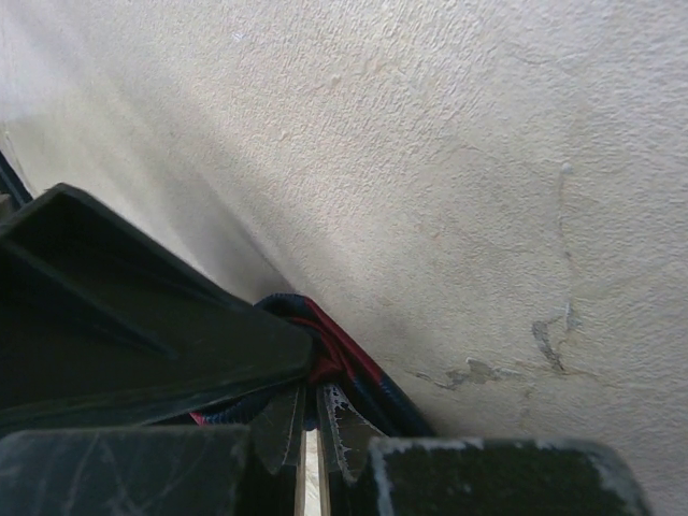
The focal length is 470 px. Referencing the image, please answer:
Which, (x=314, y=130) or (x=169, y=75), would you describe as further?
(x=169, y=75)

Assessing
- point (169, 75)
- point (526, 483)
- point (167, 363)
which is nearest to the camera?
point (526, 483)

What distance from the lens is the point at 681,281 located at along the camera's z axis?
7.4cm

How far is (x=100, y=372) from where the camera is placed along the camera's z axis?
104 millimetres

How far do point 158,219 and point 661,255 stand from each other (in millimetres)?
184

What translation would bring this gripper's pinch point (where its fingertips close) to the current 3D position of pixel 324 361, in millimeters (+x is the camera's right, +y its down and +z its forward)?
(4, -7, -7)

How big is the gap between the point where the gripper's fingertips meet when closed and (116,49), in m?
0.138

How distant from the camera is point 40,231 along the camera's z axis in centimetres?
11.3

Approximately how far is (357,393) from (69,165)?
22.4cm

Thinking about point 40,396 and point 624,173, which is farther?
point 40,396

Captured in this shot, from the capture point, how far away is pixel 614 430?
92 millimetres

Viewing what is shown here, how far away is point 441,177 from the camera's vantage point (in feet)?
0.314

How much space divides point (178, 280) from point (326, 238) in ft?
0.139

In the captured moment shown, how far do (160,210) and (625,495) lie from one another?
194 millimetres

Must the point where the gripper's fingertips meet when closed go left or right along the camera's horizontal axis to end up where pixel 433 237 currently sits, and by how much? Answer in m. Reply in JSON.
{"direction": "right", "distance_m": 0.029}

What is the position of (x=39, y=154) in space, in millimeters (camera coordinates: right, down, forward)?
(-199, -68, 293)

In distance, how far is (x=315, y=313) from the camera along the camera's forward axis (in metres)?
0.142

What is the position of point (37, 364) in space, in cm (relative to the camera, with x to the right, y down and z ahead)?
(-6.7, 2.3, 9.8)

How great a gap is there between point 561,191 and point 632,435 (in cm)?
4.9

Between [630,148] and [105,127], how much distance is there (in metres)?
0.202

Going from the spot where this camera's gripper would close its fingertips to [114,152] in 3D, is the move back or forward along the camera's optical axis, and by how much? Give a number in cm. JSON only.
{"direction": "forward", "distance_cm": 6.0}

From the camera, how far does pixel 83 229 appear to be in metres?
0.123

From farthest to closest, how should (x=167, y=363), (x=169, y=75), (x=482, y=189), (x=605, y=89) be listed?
(x=169, y=75) > (x=167, y=363) > (x=482, y=189) > (x=605, y=89)

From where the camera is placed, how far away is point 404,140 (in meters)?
0.098

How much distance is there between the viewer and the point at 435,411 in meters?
0.126

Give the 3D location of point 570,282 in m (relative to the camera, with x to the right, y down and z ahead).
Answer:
(0.041, 0.004, 0.086)

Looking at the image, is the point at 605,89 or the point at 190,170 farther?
the point at 190,170
